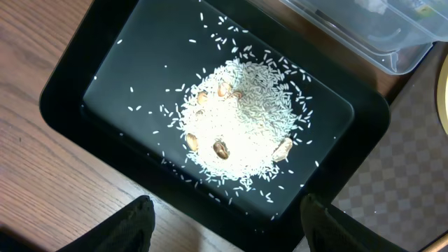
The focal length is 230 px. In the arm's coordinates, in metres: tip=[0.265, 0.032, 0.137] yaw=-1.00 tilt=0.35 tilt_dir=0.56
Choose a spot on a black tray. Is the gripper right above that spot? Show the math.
Black tray: at (105, 57)
Where the gripper would land: (224, 145)
Error right in the image ≈ -0.123 m
Error up in the image ≈ 0.090 m
Image right, in the arm's axes = (cos(yaw), sin(yaw)) = (cos(-1.00), sin(-1.00)) = (0.540, -0.841)
Image up, in the arm's axes = (-sin(yaw), cos(yaw)) = (0.841, 0.540)
Move = error right × image right + error up × image up = -0.123 × (0.540, -0.841) + 0.090 × (0.841, 0.540) = (0.009, 0.152) m
Target = tip + move = (0.265, 0.032) + (0.009, 0.152) = (0.274, 0.184) m
Length of the move = √(0.009² + 0.152²) = 0.152 m
Lined up (within 0.02 m)? 0.152 ≥ 0.02, so no
